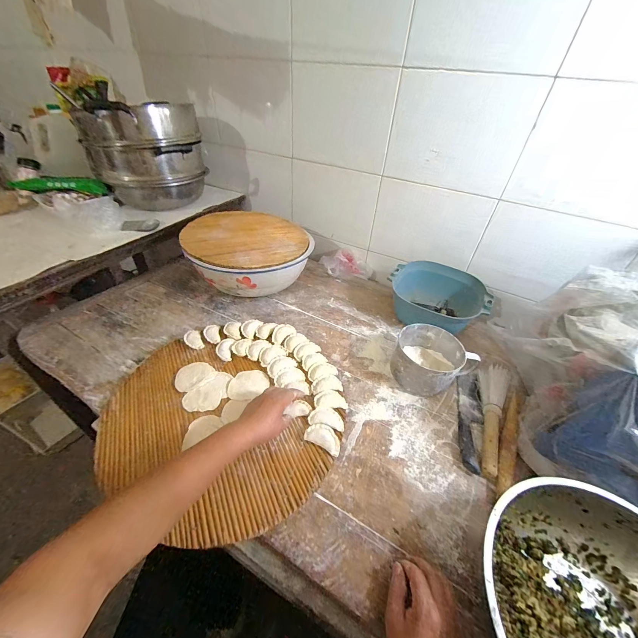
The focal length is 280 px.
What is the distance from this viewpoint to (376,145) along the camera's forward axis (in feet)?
2.705

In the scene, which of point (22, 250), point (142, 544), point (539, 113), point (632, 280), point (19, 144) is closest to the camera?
point (142, 544)

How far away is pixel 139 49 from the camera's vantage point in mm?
992

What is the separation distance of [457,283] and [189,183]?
36.77 inches

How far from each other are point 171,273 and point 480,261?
3.094 feet

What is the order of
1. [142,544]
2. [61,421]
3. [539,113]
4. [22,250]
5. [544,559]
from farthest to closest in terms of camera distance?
[61,421] > [22,250] > [539,113] > [544,559] > [142,544]

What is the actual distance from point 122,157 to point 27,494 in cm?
125.1

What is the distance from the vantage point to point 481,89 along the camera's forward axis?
0.667m

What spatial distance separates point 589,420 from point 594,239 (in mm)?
528

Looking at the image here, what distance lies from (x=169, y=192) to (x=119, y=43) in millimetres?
667

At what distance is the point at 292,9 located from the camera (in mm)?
734

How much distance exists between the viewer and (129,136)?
80.1cm

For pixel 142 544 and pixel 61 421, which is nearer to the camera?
pixel 142 544

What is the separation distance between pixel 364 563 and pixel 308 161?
1.048 m

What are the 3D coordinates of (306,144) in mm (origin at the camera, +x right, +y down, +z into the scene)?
(-41, -574, 929)

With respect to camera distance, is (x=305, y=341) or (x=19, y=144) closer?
(x=305, y=341)

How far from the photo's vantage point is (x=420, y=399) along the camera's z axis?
613 mm

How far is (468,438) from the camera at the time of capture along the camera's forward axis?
0.535 m

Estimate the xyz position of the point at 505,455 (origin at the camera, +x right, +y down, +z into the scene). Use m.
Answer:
(0.337, 0.247, 0.509)

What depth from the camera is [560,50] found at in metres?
0.569

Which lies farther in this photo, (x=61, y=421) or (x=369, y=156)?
(x=61, y=421)

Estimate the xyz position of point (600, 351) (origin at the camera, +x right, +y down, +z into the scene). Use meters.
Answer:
(0.441, 0.051, 0.443)

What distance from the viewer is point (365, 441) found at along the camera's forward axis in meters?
0.532
